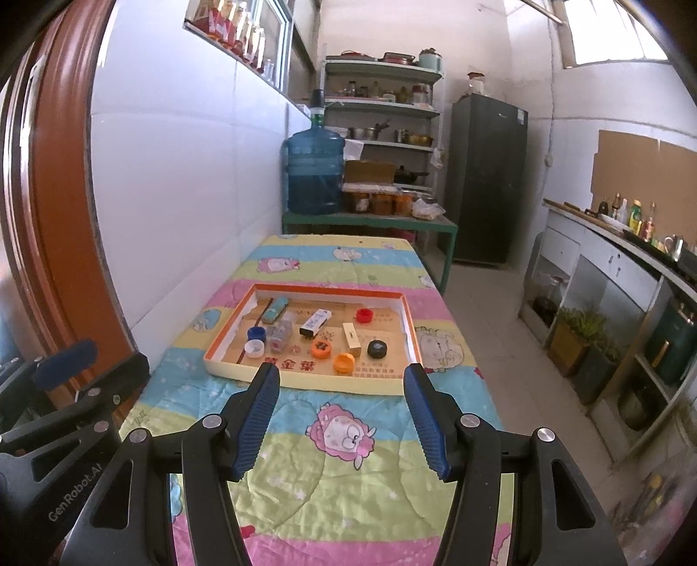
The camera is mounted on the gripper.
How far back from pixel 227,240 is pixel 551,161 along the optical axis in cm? 87.1 centimeters.
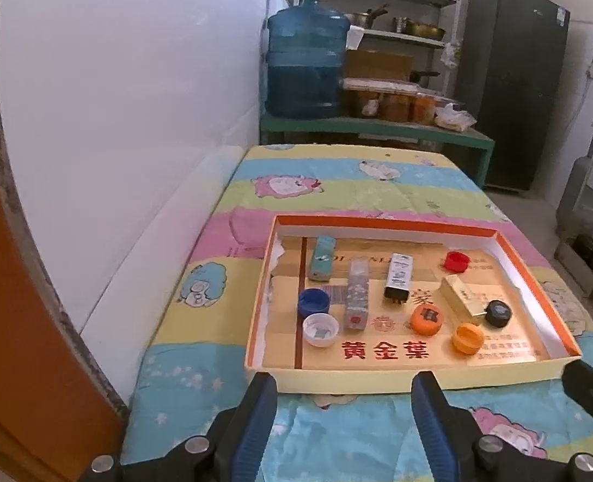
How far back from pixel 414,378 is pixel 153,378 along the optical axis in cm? 14.3 centimeters.
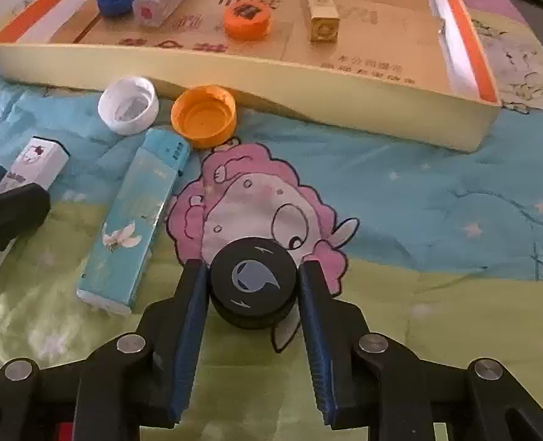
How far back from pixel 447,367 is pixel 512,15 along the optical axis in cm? 19.2 centimeters.
